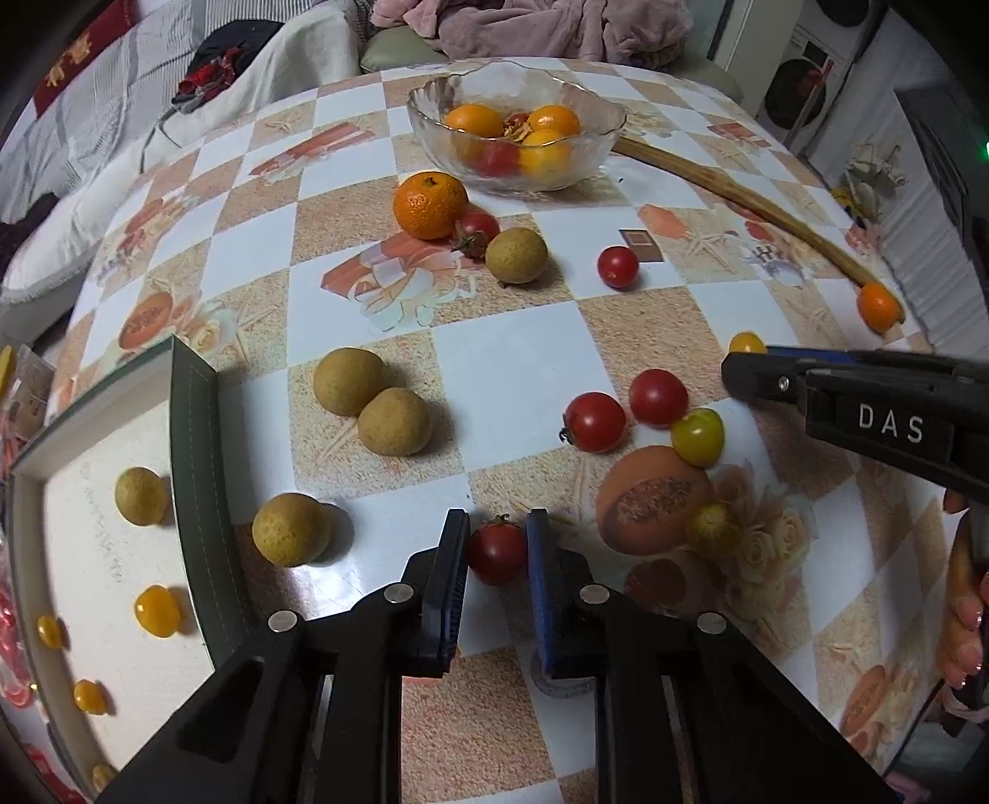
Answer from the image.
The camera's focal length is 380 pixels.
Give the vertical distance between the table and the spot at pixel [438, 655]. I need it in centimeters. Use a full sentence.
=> Relative to the table, the height of the spot at pixel [438, 655] is 5.5 cm.
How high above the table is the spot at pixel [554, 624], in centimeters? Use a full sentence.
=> Relative to the table, the height of the spot at pixel [554, 624] is 5.3 cm.
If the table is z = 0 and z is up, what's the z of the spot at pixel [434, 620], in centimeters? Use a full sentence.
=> The spot at pixel [434, 620] is 5.1 cm above the table.
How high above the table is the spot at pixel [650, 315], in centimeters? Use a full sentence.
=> Measured up from the table, the spot at pixel [650, 315] is at 0.0 cm.
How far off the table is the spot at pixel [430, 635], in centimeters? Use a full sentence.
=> Relative to the table, the height of the spot at pixel [430, 635] is 5.2 cm.
